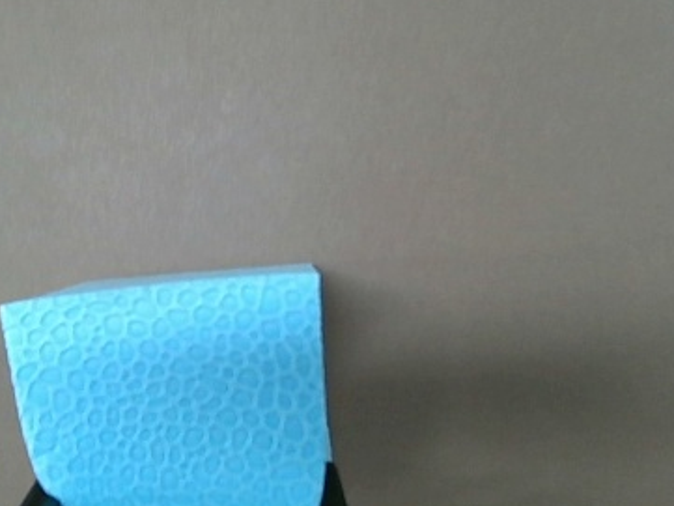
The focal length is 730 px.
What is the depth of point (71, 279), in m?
0.20
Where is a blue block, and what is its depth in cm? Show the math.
Location: (170, 393)
Opposite edges: (31, 456), (327, 431)
Size in the image = √((327 - 31)² + (456 - 431)²) = 297 px
Real size ≈ 5.5 cm
Depth = focal length · real size / size in the image = 730 · 5.5 / 297 = 13.5 cm
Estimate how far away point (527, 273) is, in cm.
18.6
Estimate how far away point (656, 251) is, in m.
0.18
